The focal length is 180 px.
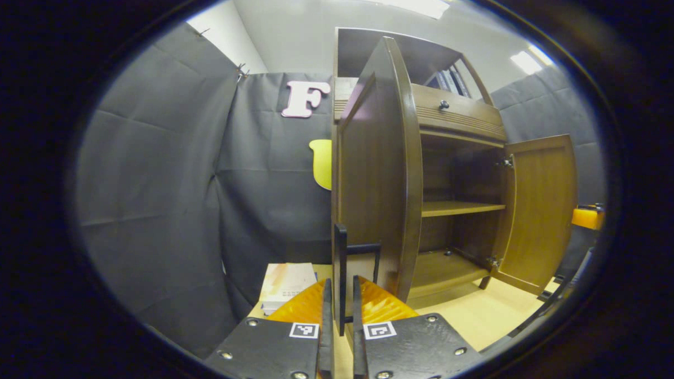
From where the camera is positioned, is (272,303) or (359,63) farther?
(359,63)

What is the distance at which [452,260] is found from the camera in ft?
1.994

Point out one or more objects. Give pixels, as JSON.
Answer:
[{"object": "handle", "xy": [342, 272]}]

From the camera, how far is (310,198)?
93.6cm

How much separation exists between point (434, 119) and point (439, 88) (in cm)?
42.0

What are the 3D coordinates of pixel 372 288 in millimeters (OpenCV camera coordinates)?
(24, 77, 102)

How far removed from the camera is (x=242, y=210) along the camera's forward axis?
2.686ft

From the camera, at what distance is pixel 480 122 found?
1.250ft

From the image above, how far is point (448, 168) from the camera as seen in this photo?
0.735 meters

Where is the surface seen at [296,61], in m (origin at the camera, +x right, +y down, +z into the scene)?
(-0.634, -2.250, 2.015)

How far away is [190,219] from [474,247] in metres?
1.199

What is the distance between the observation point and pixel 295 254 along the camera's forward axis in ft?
2.938

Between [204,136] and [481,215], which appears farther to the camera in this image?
[204,136]

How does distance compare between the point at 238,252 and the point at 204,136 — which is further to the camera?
the point at 238,252

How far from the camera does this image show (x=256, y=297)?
803 mm

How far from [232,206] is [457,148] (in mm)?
1057

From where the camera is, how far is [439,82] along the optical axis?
56.0cm

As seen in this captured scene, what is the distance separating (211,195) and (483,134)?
1.115 m
